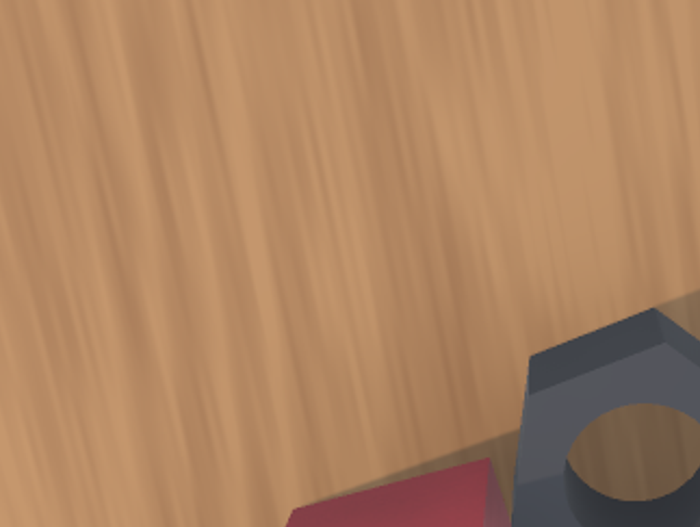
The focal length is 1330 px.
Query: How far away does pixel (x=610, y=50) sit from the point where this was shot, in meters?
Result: approx. 0.209m
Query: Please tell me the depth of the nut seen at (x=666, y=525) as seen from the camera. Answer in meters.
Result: approx. 0.214m
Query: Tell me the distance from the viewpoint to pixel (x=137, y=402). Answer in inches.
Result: approx. 9.2in
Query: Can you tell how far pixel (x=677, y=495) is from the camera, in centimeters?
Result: approx. 22.2cm
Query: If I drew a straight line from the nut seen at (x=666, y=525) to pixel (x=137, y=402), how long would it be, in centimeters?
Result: approx. 9.2cm
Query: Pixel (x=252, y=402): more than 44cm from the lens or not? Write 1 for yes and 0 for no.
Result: 0
